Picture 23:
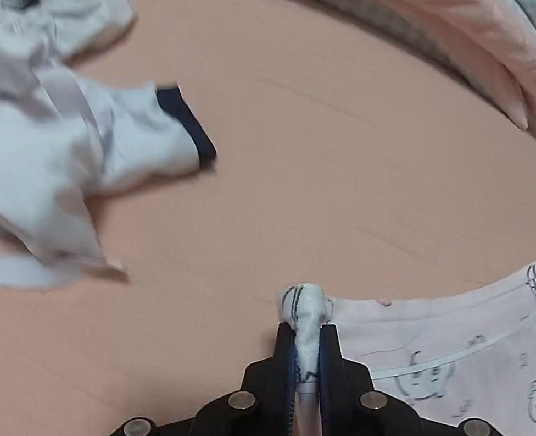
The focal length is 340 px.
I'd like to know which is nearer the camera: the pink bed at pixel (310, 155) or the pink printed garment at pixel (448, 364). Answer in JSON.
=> {"value": "pink printed garment"}
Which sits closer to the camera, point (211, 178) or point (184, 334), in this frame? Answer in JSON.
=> {"value": "point (184, 334)"}
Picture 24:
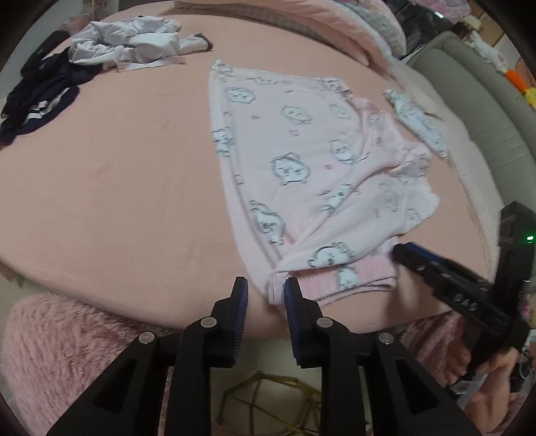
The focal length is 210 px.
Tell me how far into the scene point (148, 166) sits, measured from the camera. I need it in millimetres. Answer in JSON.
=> {"value_mm": 167}
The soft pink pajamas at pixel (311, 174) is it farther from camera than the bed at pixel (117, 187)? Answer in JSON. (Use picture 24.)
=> {"value": true}
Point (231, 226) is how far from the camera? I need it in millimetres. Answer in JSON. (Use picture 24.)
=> {"value_mm": 167}
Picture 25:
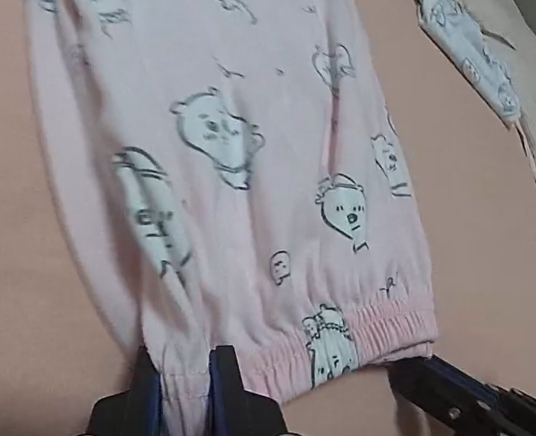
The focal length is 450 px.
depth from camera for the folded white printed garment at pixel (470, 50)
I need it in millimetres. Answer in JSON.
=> {"value_mm": 536}
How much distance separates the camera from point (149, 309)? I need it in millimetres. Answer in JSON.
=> {"value_mm": 123}
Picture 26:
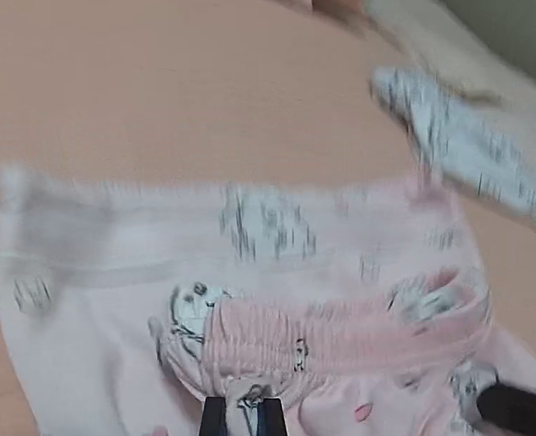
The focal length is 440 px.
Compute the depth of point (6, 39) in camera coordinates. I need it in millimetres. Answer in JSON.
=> {"value_mm": 253}
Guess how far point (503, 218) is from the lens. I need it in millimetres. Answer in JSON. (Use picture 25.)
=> {"value_mm": 396}
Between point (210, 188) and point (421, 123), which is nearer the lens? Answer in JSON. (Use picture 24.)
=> {"value": "point (210, 188)"}
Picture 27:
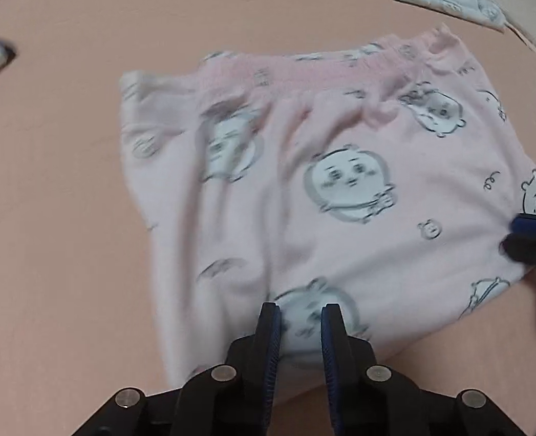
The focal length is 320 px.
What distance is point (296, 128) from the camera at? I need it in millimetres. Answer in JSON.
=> {"value_mm": 155}
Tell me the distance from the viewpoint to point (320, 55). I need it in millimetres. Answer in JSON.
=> {"value_mm": 182}
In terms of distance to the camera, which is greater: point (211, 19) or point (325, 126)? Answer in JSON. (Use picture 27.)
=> {"value": "point (211, 19)"}
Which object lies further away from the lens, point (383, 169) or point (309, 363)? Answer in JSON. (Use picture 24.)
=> {"value": "point (383, 169)"}
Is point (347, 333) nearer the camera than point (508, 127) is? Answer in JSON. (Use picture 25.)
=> {"value": true}
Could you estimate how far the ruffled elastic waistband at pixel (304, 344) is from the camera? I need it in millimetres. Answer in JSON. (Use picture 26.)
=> {"value_mm": 160}
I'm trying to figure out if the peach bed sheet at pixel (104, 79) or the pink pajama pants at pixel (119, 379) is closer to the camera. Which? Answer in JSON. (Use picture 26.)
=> {"value": "pink pajama pants"}
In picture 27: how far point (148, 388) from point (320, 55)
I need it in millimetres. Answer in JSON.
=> {"value_mm": 201}
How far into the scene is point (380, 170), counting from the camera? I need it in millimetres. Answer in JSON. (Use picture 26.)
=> {"value_mm": 334}
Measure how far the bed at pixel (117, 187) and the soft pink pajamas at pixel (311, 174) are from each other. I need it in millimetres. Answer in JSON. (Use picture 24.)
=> {"value_mm": 194}
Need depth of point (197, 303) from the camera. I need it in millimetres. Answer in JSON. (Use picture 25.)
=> {"value_mm": 129}
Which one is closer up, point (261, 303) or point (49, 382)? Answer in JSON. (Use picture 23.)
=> {"value": "point (49, 382)"}
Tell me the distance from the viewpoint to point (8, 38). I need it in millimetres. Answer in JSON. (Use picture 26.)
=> {"value_mm": 255}
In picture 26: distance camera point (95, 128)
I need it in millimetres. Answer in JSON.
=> {"value_mm": 221}
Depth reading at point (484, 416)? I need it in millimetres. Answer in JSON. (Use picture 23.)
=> {"value_mm": 143}
